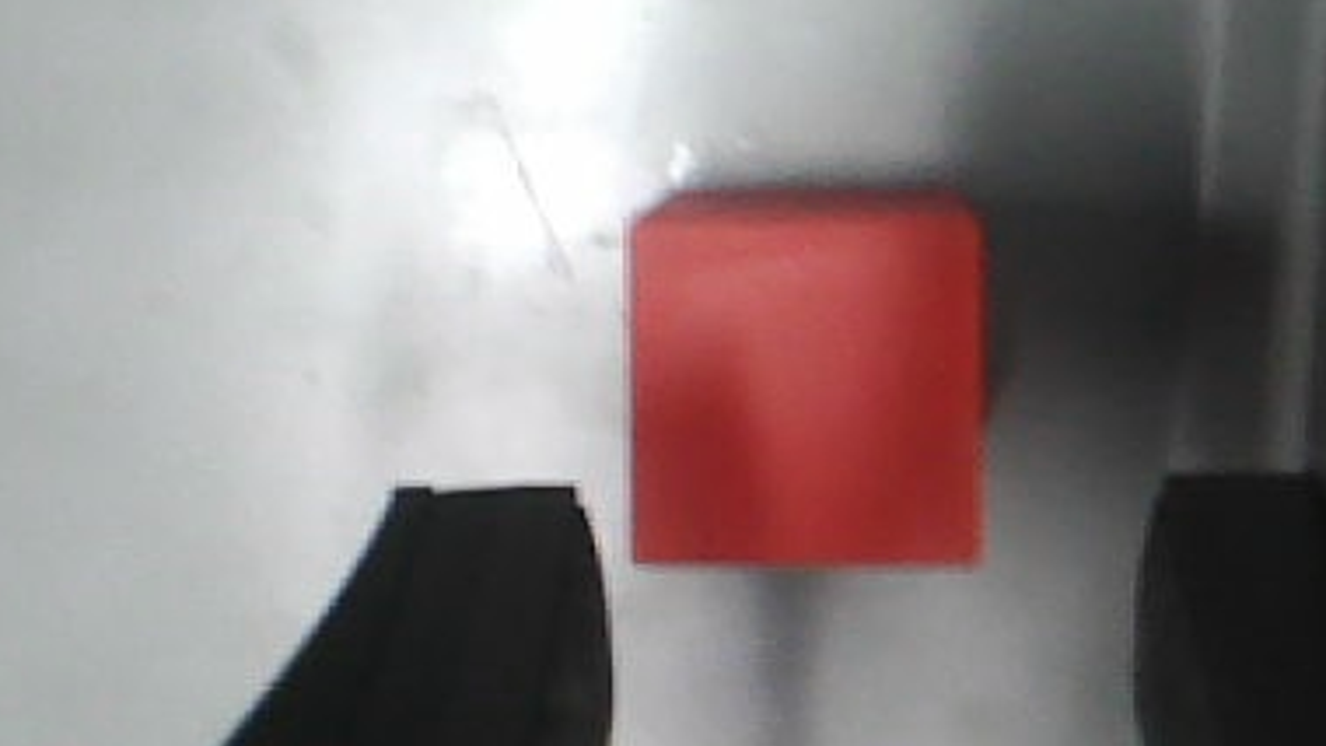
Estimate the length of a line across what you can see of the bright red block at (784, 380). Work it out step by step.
Real span ~ 3.3 cm
Endpoints: (635, 380), (984, 380)
Apparent span = 984 - 635 = 349 px
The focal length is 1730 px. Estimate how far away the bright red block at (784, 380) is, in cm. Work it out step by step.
Depth = focal length * real span / apparent span = 1730 * 3.3 / 349 = 16.4 cm
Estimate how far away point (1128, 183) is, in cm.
19.8
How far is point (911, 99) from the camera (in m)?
0.198
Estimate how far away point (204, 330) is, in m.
0.201
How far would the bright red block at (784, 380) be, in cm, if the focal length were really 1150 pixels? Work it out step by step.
Depth = focal length * real span / apparent span = 1150 * 3.3 / 349 = 10.9 cm
